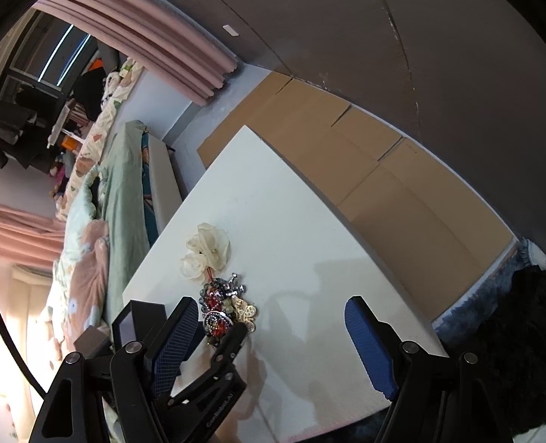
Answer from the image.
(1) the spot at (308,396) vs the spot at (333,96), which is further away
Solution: The spot at (333,96).
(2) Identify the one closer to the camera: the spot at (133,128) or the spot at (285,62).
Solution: The spot at (285,62).
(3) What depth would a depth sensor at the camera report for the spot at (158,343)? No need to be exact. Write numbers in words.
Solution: Three inches.
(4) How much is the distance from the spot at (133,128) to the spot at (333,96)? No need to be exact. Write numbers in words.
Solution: Forty-seven inches.
